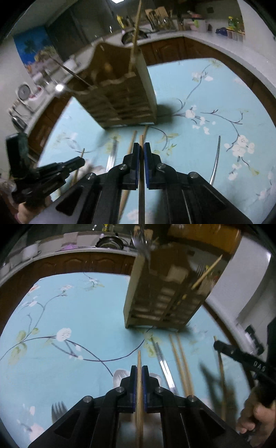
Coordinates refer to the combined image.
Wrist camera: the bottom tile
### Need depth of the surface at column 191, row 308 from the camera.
approximately 219 millimeters

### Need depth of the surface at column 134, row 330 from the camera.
approximately 248 millimeters

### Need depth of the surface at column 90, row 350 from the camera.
approximately 185 millimeters

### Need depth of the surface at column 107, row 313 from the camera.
approximately 257 millimeters

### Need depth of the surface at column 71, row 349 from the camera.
approximately 173 millimeters

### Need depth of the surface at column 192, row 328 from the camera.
approximately 331 millimeters

